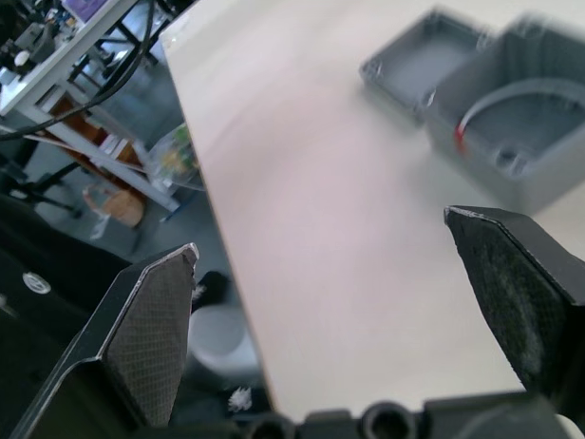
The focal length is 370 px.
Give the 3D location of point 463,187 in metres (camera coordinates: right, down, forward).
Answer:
(0.101, -0.019, 0.216)

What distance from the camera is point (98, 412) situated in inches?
2.41

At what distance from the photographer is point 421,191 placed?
22.7 cm

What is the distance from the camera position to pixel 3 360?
188mm

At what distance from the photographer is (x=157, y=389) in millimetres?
72

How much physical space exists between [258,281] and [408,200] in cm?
11.0

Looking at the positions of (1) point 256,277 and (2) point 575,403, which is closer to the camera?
(2) point 575,403

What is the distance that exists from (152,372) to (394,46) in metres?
0.282

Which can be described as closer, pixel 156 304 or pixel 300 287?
pixel 156 304

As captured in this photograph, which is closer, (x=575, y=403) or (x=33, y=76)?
(x=575, y=403)

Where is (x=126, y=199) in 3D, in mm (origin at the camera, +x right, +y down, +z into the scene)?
(-660, -81, 1490)

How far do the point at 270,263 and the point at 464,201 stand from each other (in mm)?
127

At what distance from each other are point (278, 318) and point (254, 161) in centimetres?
14.2

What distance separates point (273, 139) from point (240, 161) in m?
0.034

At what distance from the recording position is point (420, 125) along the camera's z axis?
25.4cm

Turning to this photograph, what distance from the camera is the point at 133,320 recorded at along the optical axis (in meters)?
0.068

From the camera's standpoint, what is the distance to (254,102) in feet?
1.177

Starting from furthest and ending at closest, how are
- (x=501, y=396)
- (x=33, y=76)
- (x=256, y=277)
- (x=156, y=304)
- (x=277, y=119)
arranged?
(x=33, y=76) → (x=277, y=119) → (x=256, y=277) → (x=156, y=304) → (x=501, y=396)

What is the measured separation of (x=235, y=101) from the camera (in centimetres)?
37.5

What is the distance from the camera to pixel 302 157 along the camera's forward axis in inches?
11.41

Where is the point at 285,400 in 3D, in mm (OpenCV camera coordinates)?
(-4, 98, 201)

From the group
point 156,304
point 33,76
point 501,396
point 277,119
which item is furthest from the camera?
point 33,76

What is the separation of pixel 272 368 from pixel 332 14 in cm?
34.2
